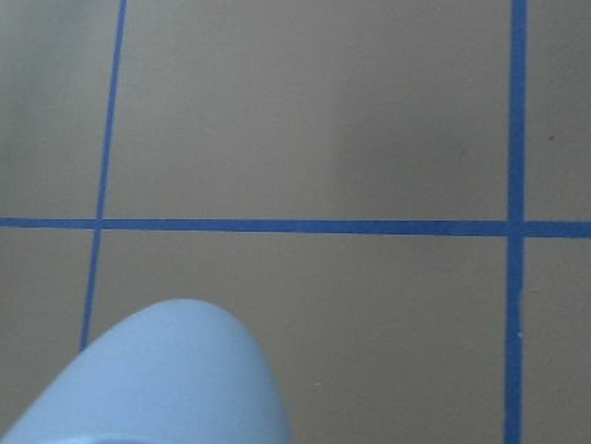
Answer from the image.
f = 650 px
(1) From this vantage point, how far off is the point at (27, 356), in centimetres?
Solution: 66.1cm.
(2) Next, the distance between the point at (337, 328) and the point at (149, 245). In centimetres, please.
Solution: 20.6cm.
(3) I'd like to know the distance between the point at (287, 197) and the point at (27, 356). In centimetres, please.
Solution: 34.7cm.
(4) Which is further off, the point at (287, 197) or the point at (264, 441)?
Solution: The point at (287, 197).
